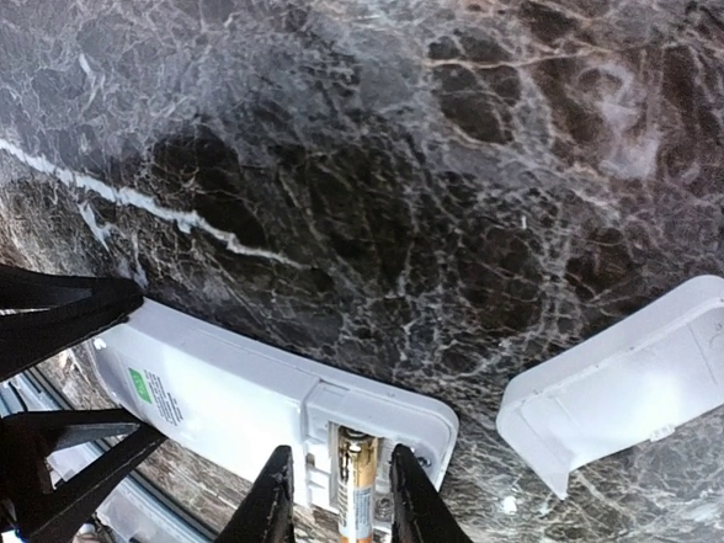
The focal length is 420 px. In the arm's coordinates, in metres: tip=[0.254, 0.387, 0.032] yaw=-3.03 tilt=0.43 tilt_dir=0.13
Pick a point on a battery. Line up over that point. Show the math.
Battery: pixel (356, 445)
Where the gripper would land: (348, 451)
Offset right in the image ≈ 0.002 m
Offset up in the image ≈ 0.003 m
Image right, in the arm's axes = (cos(yaw), sin(yaw)) = (cos(-3.03), sin(-3.03)) = (-0.994, -0.111)
Image up, in the arm's axes = (-sin(yaw), cos(yaw)) = (0.111, -0.994)
Move = offset right × image right + offset up × image up = 0.002 × (-0.994, -0.111) + 0.003 × (0.111, -0.994) = (-0.002, -0.003) m
New position = tip + move = (0.254, 0.387) + (-0.002, -0.003) = (0.252, 0.384) m
Distance to move = √((-0.002)² + (-0.003)²) = 0.004 m
Lined up to begin with (within 0.02 m)? 0.004 < 0.02, so yes
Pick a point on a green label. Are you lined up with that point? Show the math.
Green label: pixel (137, 377)
Where the gripper would land: (348, 451)
Offset right in the image ≈ -0.076 m
Offset up in the image ≈ -0.007 m (measured parallel to the ground, though from here the point appears above the landing spot)
Image right, in the arm's axes = (cos(yaw), sin(yaw)) = (cos(-3.03), sin(-3.03)) = (-0.994, -0.111)
Image up, in the arm's axes = (-sin(yaw), cos(yaw)) = (0.111, -0.994)
Move = offset right × image right + offset up × image up = -0.076 × (-0.994, -0.111) + (-0.007) × (0.111, -0.994) = (0.075, 0.015) m
New position = tip + move = (0.254, 0.387) + (0.075, 0.015) = (0.329, 0.402) m
Distance to move = √(0.075² + 0.015²) = 0.076 m
Lined up (within 0.02 m)? 0.076 ≥ 0.02, so no
